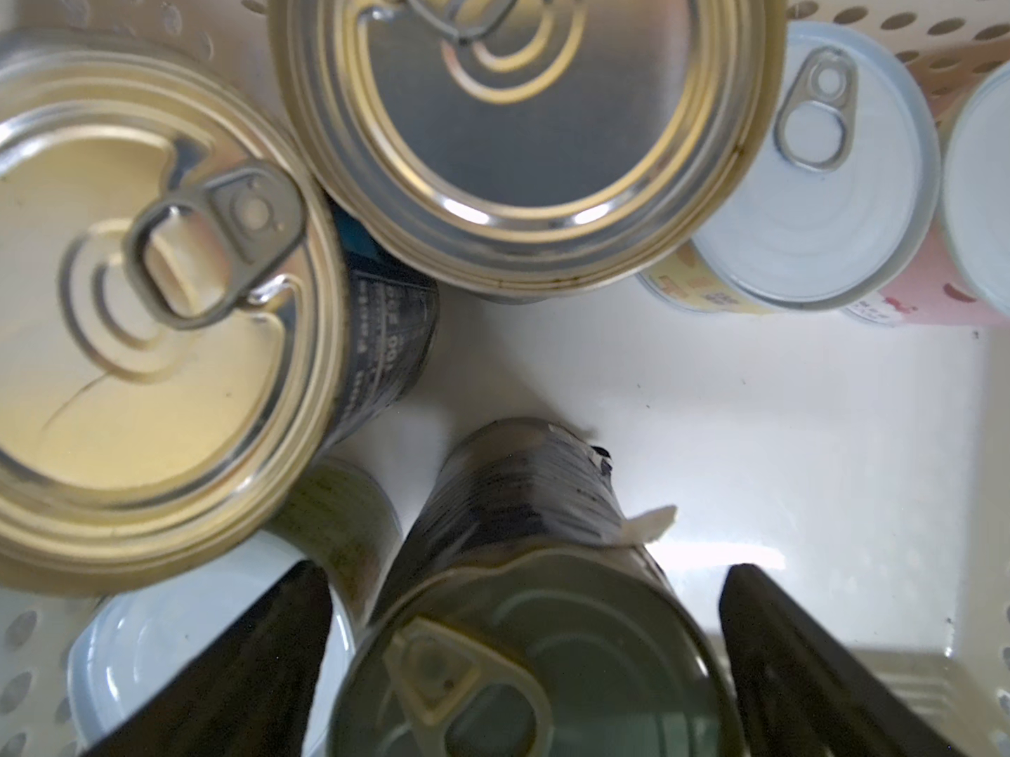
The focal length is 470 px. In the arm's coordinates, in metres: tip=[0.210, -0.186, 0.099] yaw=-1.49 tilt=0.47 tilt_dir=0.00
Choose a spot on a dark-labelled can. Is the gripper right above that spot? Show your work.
Dark-labelled can: at (128, 322)
Going straight down, the gripper lands at: (517, 588)
Gap right in the picture ≈ -0.068 m
Gap up in the picture ≈ 0.051 m
Picture right, in the arm's axes = (cos(yaw), sin(yaw)) = (cos(-1.49), sin(-1.49)) = (0.081, -0.997)
Picture up, in the arm's axes = (-sin(yaw), cos(yaw)) = (0.997, 0.081)
Move = gap right × picture right + gap up × picture up = -0.068 × (0.081, -0.997) + 0.051 × (0.997, 0.081) = (0.045, 0.072) m
Goal = tip + move = (0.210, -0.186) + (0.045, 0.072) = (0.255, -0.114) m
Length of the move = √(0.045² + 0.072²) = 0.085 m
Lined up (within 0.02 m)? 0.085 ≥ 0.02, so no
